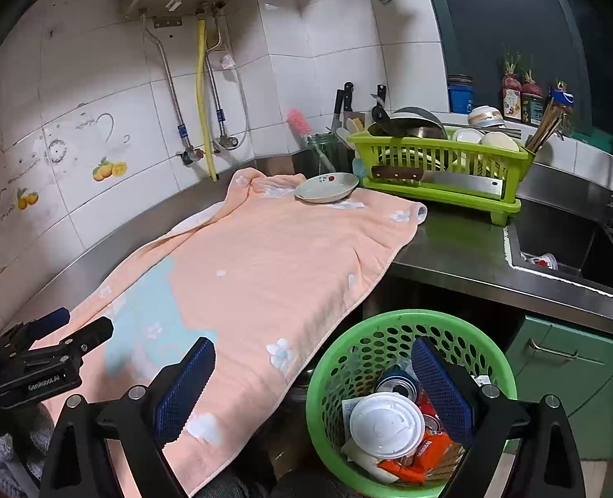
Compare the depth of pixel <274, 131> and pixel <238, 291>; which is closer to the camera?
Answer: pixel <238, 291>
What is the distance between pixel <196, 282> and pixel <238, 291>, measured point to point in meters?
Answer: 0.111 meters
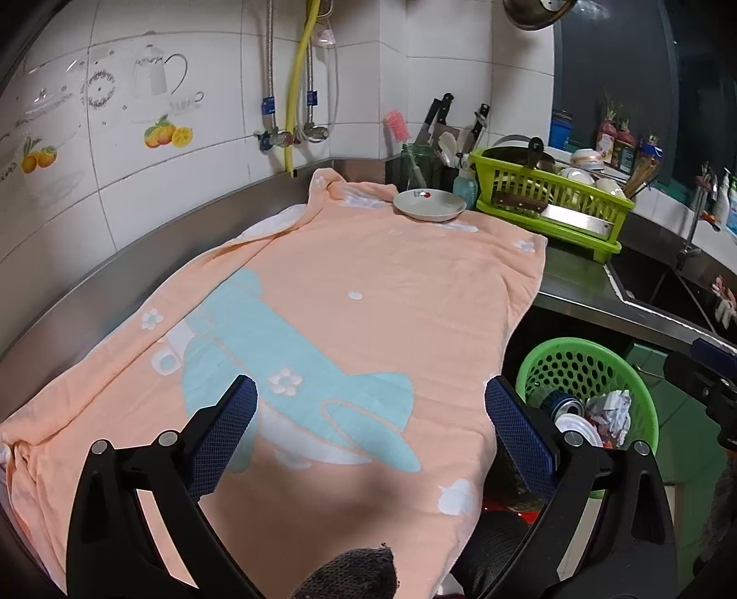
Compare the depth of pixel <456, 470> and pixel <589, 380>; which is closer to the camera?
Answer: pixel <456, 470>
What is the distance between pixel <368, 78> and pixel <550, 266>, measured point to point in meters?
Answer: 0.652 meters
